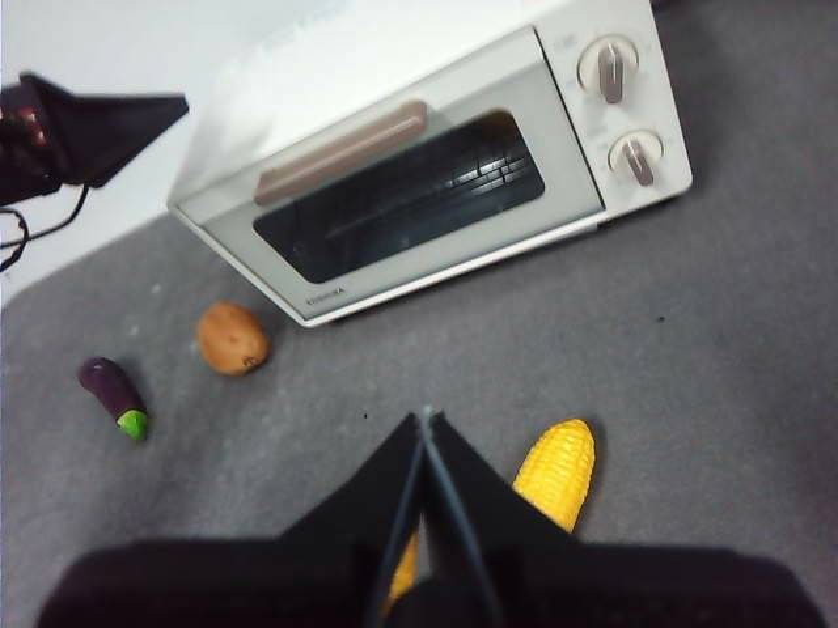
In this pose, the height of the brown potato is 5.2 cm.
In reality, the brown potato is 6.3 cm wide.
